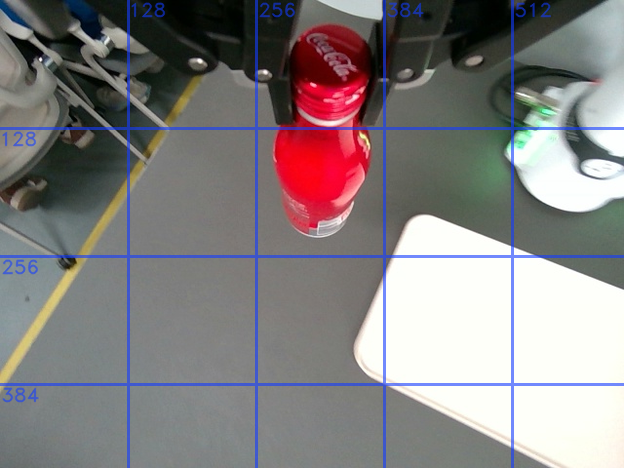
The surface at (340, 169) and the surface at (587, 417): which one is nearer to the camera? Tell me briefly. That's the surface at (340, 169).
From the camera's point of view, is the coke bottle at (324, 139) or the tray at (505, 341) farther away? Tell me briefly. The tray sits farther back.
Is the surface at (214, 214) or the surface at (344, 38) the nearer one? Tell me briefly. The surface at (344, 38) is in front.
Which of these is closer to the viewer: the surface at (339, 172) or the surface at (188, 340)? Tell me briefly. The surface at (339, 172) is nearer the lens.
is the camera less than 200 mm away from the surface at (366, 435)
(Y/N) N
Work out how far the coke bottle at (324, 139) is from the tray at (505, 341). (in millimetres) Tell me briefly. Somewhere around 501 mm.
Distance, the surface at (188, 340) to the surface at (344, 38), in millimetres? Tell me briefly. I'd say 558 mm.
